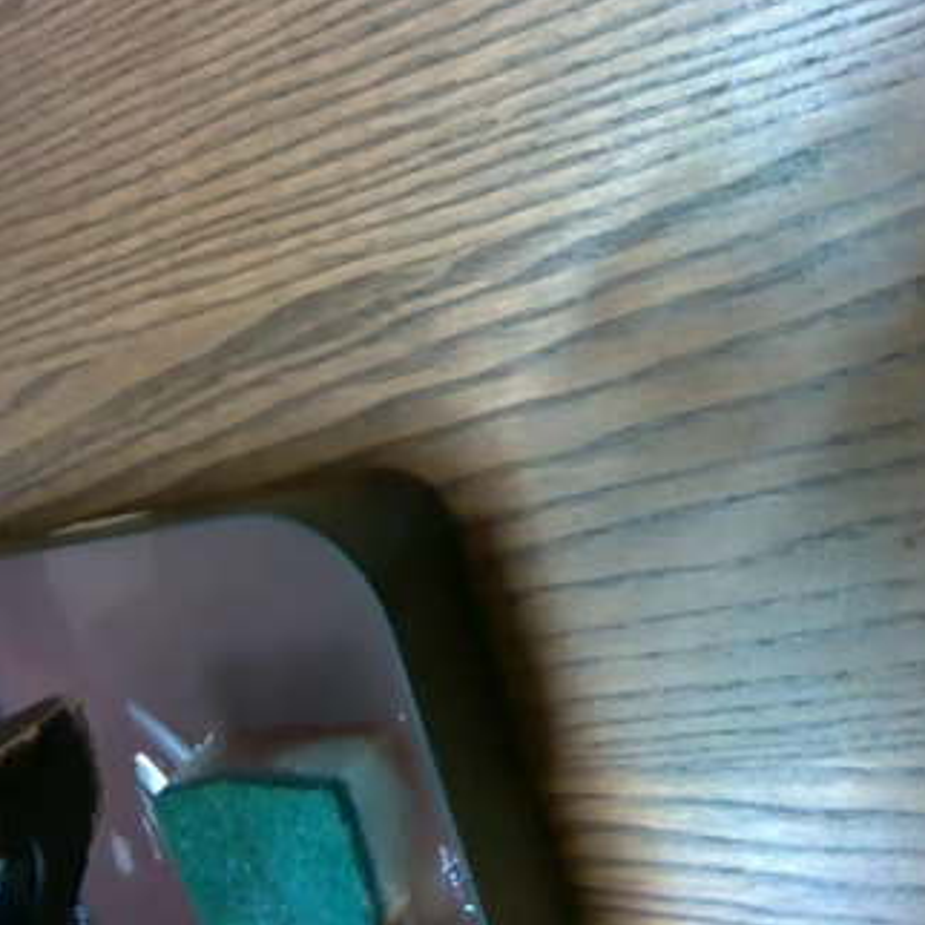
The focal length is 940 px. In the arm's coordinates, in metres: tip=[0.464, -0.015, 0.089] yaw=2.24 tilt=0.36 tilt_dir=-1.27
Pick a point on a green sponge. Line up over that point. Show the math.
Green sponge: at (265, 831)
Going straight down, the gripper lands at: (704, 450)
Offset right in the picture ≈ -0.088 m
Offset up in the picture ≈ -0.091 m
Picture right, in the arm's axes = (cos(yaw), sin(yaw)) = (cos(2.24), sin(2.24)) = (-0.620, 0.784)
Picture up, in the arm's axes = (-sin(yaw), cos(yaw)) = (-0.784, -0.620)
Move = offset right × picture right + offset up × picture up = -0.088 × (-0.620, 0.784) + (-0.091) × (-0.784, -0.620) = (0.126, -0.013) m
Goal = tip + move = (0.464, -0.015) + (0.126, -0.013) = (0.590, -0.028) m
Length of the move = √(0.126² + (-0.013)²) = 0.127 m
Lined up before the move (within 0.02 m)? 0.127 ≥ 0.02, so no
